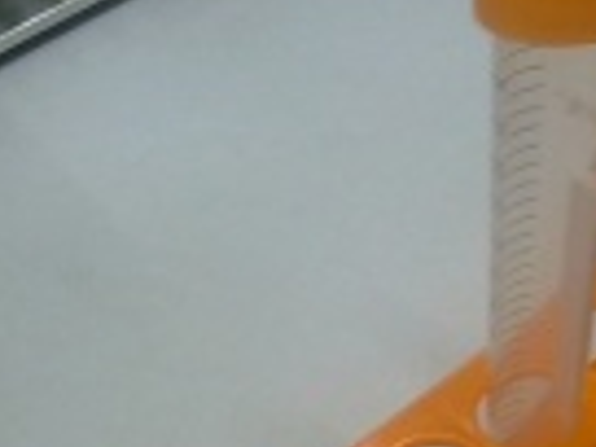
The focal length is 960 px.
For my depth test, please say which of point (164, 348) and point (501, 24) is the farther object.

I'd go with point (164, 348).

Can you tell if point (326, 230) is more than 700 mm away from the camera? (yes/no)

No.

Distance between point (545, 181) and point (326, 230) please

I get 170 mm.

